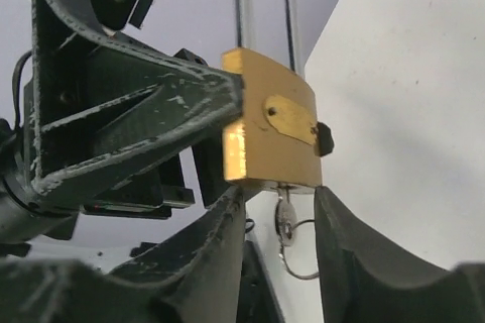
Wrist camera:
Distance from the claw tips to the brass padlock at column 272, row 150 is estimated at 0.022 metres.
